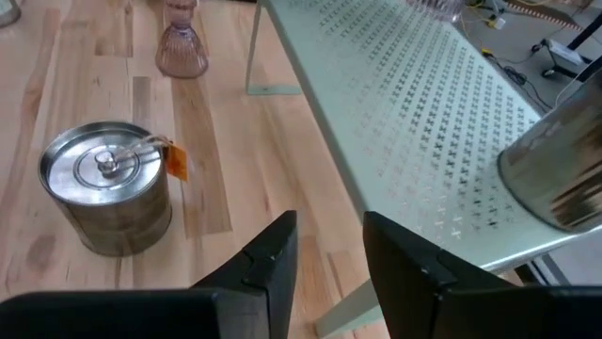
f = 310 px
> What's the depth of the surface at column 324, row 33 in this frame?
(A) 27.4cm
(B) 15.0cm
A
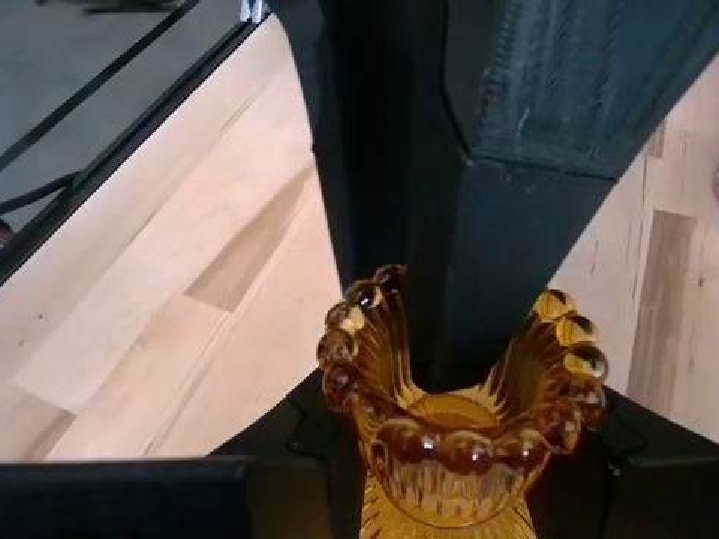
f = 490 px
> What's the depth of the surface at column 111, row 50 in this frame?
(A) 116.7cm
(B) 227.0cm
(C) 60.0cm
B
